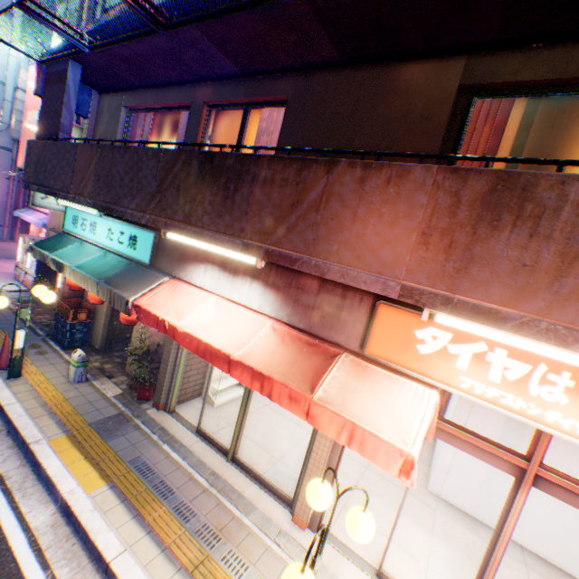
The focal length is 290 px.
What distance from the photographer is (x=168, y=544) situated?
159 inches

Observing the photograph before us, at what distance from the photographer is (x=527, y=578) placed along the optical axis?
496 centimetres

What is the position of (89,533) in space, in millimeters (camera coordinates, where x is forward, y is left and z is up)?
(3945, 2731, -3323)

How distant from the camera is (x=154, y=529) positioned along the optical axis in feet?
13.8

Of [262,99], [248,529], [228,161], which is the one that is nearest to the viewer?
[228,161]

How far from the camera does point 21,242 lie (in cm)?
1296

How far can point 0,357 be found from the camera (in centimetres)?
681

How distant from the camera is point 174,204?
4383 millimetres

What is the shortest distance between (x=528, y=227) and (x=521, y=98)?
7.83 feet

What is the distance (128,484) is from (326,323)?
4.22 metres

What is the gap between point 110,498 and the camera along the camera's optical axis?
4469 mm

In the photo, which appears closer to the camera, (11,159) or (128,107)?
(128,107)

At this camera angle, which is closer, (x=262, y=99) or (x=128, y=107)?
(x=262, y=99)

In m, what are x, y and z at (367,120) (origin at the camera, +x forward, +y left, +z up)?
(4.22, -1.14, 2.46)

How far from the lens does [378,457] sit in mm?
3082

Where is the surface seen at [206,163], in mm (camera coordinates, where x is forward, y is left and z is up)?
(4035, 1154, 1759)

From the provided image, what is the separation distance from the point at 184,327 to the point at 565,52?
5.88 metres

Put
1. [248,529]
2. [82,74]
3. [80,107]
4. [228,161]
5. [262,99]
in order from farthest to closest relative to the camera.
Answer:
[80,107] → [82,74] → [262,99] → [248,529] → [228,161]

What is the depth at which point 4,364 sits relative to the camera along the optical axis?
22.5ft

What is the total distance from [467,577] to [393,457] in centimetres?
386

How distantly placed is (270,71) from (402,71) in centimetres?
231

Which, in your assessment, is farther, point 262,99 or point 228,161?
point 262,99

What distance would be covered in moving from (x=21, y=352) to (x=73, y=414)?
3266 mm
